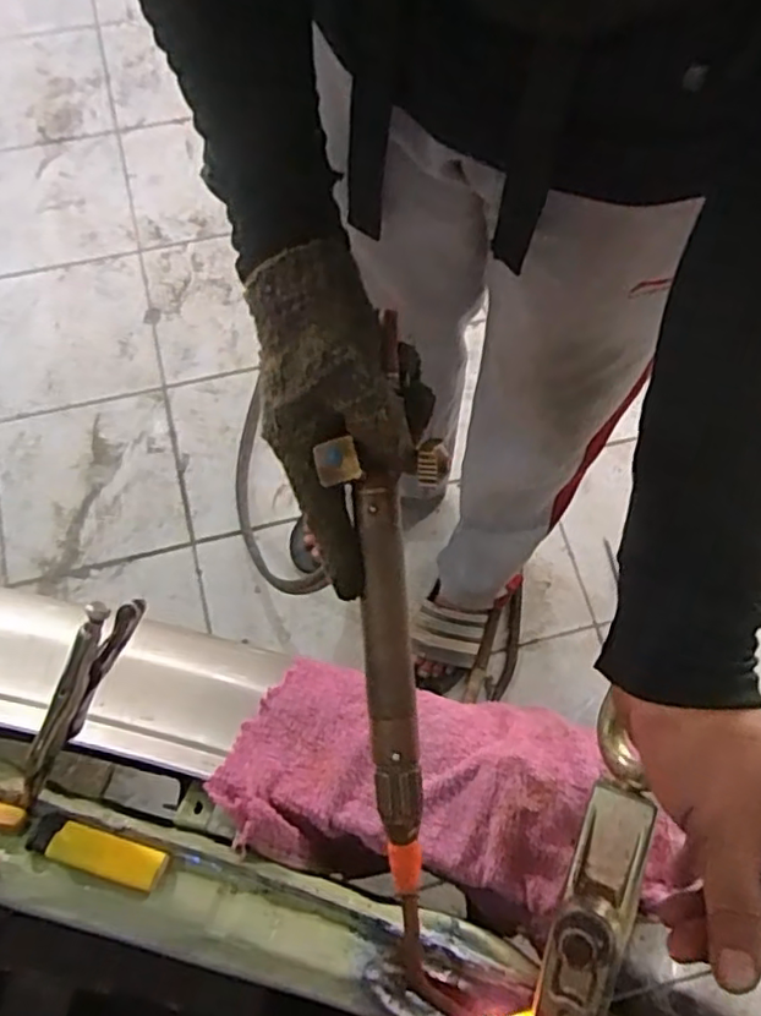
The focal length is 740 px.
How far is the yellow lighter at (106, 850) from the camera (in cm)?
44.2
